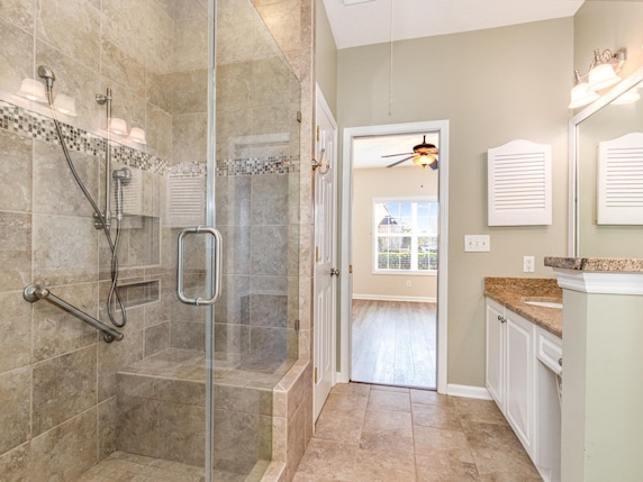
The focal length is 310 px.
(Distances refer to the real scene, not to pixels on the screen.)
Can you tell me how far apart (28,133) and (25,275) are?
1.85 ft

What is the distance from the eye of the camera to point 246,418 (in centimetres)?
149

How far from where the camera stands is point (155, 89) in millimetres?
1695

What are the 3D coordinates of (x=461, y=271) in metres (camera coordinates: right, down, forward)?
(1.14, 0.25, 2.51)

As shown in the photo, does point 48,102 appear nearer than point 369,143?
Yes

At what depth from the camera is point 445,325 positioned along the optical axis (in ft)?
8.28

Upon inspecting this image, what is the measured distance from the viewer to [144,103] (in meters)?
1.66

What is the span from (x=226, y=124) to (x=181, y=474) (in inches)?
68.8

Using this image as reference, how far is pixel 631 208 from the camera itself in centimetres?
179

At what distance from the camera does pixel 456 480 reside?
5.19ft

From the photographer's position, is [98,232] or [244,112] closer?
[98,232]

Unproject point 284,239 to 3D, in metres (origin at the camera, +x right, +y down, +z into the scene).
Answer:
(-0.23, -0.01, 1.88)

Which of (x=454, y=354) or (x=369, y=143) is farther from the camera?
(x=369, y=143)

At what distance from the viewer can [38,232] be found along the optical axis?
1.22 metres

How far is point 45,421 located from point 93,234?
31.6 inches

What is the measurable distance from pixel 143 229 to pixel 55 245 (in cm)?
39

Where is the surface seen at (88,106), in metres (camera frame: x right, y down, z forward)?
(-1.10, -0.64, 1.42)

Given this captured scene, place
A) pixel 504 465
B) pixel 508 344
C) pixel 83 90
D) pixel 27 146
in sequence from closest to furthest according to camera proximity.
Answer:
pixel 27 146
pixel 83 90
pixel 504 465
pixel 508 344

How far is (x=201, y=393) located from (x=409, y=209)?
225 inches

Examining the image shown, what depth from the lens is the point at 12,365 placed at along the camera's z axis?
113 centimetres

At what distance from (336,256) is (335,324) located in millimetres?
579

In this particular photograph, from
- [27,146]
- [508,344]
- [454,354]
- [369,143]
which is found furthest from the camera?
[369,143]

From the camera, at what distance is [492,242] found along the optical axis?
8.07 feet
